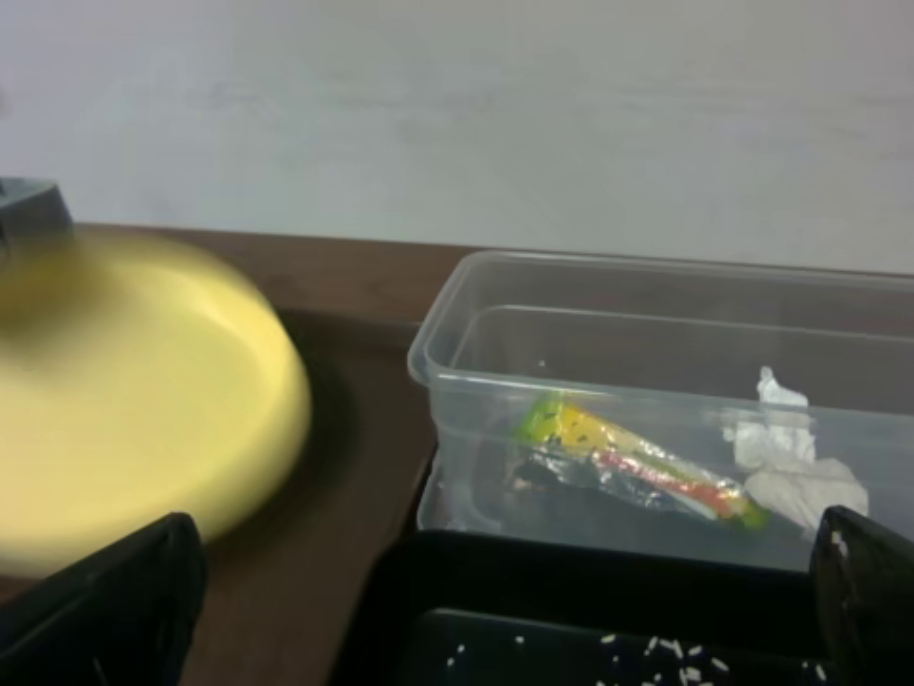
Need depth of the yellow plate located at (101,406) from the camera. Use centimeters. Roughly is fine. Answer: 31 cm.
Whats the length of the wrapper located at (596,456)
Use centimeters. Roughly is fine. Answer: 11 cm.
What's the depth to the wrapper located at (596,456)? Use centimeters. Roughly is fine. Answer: 28 cm.
